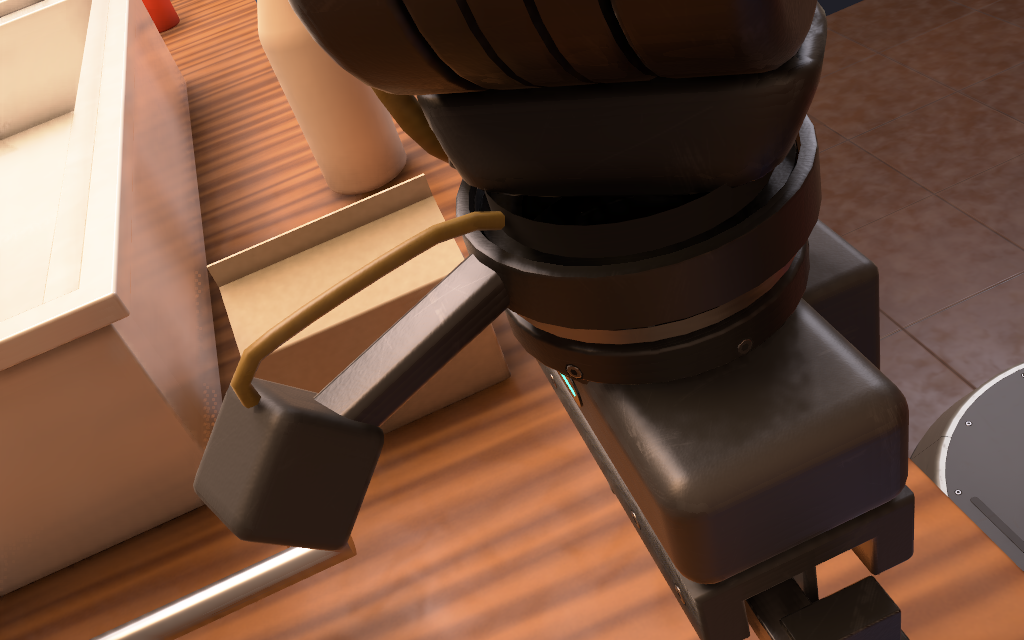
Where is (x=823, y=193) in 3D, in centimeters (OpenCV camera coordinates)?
(69.1, -28.1, 203.7)

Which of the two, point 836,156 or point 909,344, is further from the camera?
point 836,156

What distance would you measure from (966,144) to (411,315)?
2157 millimetres

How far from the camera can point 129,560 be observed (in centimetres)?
51.4

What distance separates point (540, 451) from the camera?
0.49m

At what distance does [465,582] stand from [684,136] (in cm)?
33.2

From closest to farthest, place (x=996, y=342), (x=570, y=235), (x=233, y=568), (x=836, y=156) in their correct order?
(x=570, y=235)
(x=233, y=568)
(x=996, y=342)
(x=836, y=156)

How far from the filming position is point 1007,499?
1.08 metres

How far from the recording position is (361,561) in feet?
1.53

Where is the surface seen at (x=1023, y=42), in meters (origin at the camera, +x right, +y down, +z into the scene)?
(1.269, -0.688, 2.276)

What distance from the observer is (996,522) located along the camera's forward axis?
1057mm

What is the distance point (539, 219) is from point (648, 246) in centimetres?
6.0

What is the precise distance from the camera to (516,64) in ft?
0.45

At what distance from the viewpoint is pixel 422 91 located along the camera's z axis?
0.15 metres

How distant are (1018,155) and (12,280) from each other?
6.349 ft

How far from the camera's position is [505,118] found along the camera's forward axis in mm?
164

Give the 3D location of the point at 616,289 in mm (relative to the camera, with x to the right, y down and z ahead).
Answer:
(17, -5, 153)

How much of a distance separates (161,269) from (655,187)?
504 mm

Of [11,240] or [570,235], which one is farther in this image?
[11,240]

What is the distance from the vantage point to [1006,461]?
1.11 m

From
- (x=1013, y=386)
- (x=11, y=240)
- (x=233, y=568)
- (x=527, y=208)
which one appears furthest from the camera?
(x=1013, y=386)

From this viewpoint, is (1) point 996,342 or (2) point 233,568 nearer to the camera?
(2) point 233,568

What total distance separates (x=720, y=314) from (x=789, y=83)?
0.137 feet
